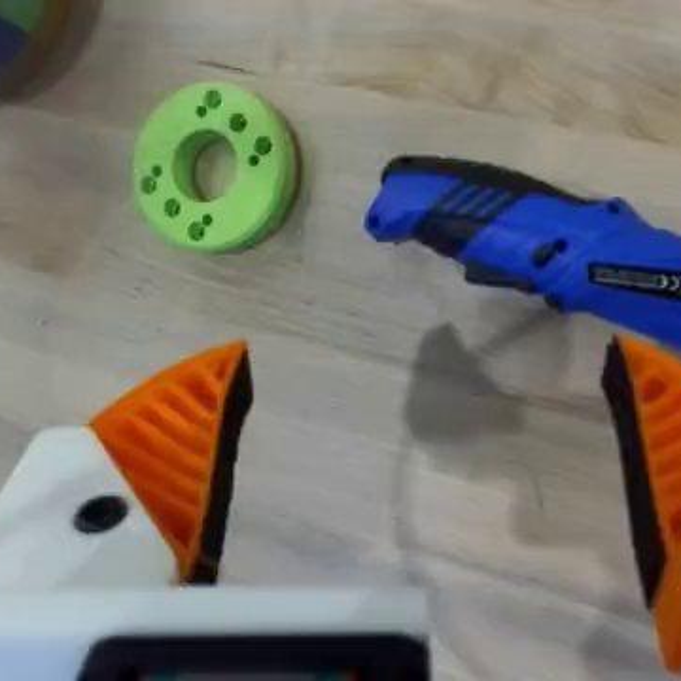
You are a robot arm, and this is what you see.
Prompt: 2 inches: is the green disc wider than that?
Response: Yep

